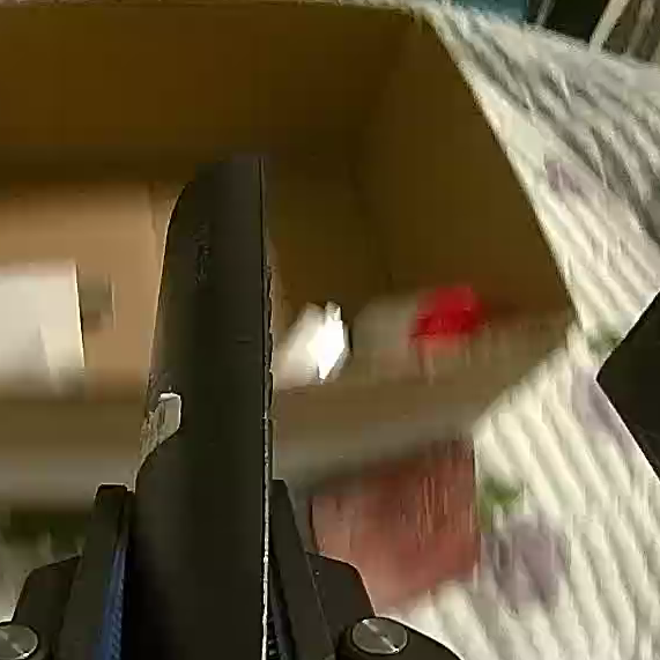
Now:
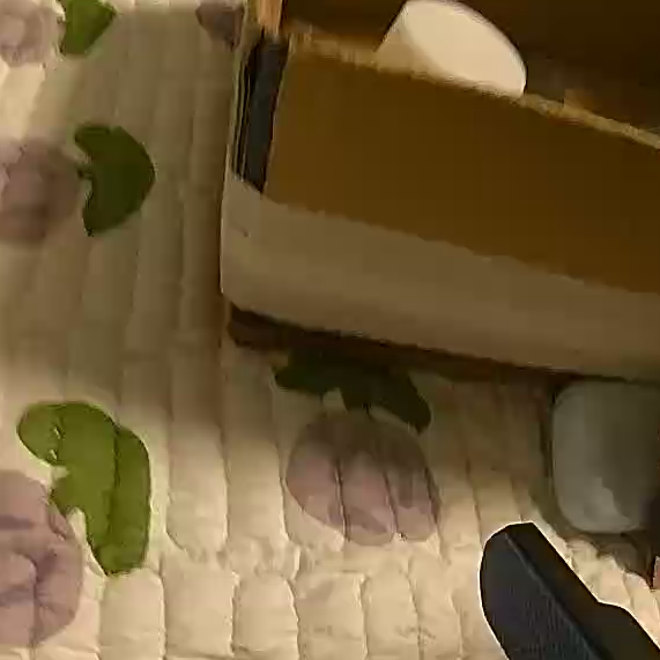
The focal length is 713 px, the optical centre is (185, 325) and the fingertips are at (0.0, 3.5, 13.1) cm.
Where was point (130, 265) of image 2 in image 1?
out of view
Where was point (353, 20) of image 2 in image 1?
[39, 176]
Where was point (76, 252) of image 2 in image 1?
out of view
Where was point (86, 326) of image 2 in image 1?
out of view
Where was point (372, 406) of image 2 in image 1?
[76, 539]
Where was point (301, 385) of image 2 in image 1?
[19, 536]
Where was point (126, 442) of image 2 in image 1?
out of view
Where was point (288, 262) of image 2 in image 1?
out of view
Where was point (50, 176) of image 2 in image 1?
out of view
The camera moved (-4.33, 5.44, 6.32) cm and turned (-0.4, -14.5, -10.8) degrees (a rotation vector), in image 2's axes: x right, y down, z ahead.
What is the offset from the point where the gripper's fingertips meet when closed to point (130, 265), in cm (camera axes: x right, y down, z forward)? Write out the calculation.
Same point in image 1: out of view, so can't triangulate
Depth ≈ 20.9 cm
Right of the camera = (x − centre x) × depth / focal length = (130 − 185) × 20.9 / 713 = -1.6 cm
Down from the camera = (y − centre y) × depth / focal length = (265 − 325) × 20.9 / 713 = -1.8 cm
Offset = (right, down, depth) − fingertips = (-1.6, -1.8, 20.9) − (0.0, 3.5, 13.1) = (-1.6, -5.3, 7.8) cm
Between the fingers? no
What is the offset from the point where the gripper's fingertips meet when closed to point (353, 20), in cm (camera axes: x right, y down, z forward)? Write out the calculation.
Same point in image 1: (39, 176)
Lens distortion: too large to triangulate
Depth ≈ 28.7 cm
Right of the camera ≈ 7.4 cm
Down from the camera ≈ -13.4 cm
Offset = (right, down, depth) − fingertips = (7.4, -13.4, 28.7) − (0.0, 3.5, 13.1) = (7.4, -16.9, 15.6) cm
Between the fingers? no
